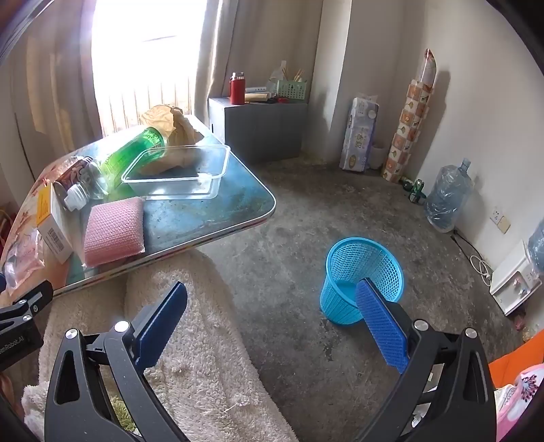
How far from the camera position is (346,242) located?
2.044ft

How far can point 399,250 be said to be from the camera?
0.90 metres

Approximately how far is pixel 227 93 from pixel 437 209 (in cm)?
158.2

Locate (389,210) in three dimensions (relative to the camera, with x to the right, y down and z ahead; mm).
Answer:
(718, -84, 1118)

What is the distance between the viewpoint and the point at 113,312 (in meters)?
0.19

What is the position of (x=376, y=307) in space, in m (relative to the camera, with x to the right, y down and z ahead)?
(0.049, 0.038, 0.082)

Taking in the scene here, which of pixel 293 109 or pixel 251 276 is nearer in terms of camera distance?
pixel 251 276

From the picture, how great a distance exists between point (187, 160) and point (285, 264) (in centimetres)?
56.3

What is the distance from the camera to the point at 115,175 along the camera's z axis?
0.936ft

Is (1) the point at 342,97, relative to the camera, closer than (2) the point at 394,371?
No

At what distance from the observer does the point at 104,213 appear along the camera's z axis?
21.8 cm

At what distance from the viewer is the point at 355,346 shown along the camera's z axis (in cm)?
57.3

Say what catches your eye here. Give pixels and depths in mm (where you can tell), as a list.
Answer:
- patterned roll [408, 119]: 1048 mm
- clear plastic tub [177, 177]
- crumpled tan paper bag [177, 126]: 351 mm
- green plastic bottle [133, 153]: 310 mm
- grey cabinet [258, 129]: 1164 mm
- red flask [237, 89]: 967 mm

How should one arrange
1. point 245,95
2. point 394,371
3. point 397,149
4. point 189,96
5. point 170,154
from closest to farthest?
point 170,154 < point 394,371 < point 245,95 < point 397,149 < point 189,96

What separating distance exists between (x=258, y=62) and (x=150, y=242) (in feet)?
4.55

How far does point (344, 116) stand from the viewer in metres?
1.22

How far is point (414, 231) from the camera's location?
1.01m

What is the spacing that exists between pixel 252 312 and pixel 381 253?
0.47 m
